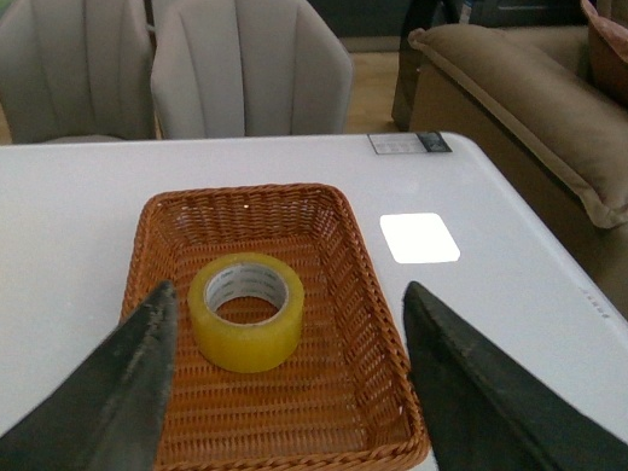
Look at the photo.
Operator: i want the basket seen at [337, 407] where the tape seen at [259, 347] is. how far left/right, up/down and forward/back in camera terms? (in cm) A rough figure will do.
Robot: left 7, then up 5, then forward 1
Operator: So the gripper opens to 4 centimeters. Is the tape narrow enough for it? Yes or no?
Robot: No.
